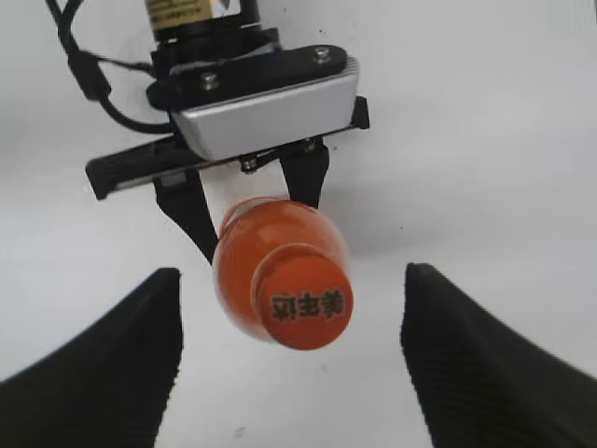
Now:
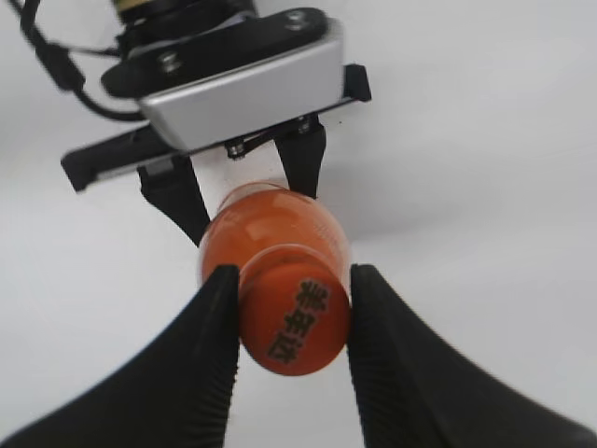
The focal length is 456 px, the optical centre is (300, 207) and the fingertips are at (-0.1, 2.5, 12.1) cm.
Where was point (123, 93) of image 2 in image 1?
[163, 106]
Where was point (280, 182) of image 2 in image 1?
[283, 197]
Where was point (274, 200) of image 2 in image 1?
[282, 209]
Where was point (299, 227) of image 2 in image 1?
[306, 231]
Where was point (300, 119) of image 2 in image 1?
[307, 140]
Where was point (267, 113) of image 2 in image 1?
[287, 130]
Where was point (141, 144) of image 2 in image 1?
[162, 156]
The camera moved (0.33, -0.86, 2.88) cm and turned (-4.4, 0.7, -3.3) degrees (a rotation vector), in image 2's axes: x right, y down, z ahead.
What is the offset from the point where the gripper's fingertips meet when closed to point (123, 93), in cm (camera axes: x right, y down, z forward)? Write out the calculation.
Same point in image 1: (163, 106)
Lens distortion: small
With the camera's turn undone = (163, 106) rotated by (4.4, -0.7, 3.3) degrees = (161, 60)
Parallax in x = 161 − 123 = 38 px
Pixels from centre = 161 − 300 = -139 px
Depth = (focal length × move right − pixels from centre × move ahead) / parallax = (456 × 0.33 − (-139) × 2.88) / 38 = (150.48 − (-400.32)) / 38 = 550.8 / 38 = 14.5 cm
Right of the camera = (x − centre x) × depth / focal length = (123 − 300) × 14.5 / 456 = -5.6 cm
Down from the camera = (y − centre y) × depth / focal length = (93 − 207) × 14.5 / 456 = -3.6 cm
Offset = (right, down, depth) − fingertips = (-5.6, -3.6, 14.5) − (-0.1, 2.5, 12.1) = (-5.5, -6.1, 2.4) cm
Between the fingers? no
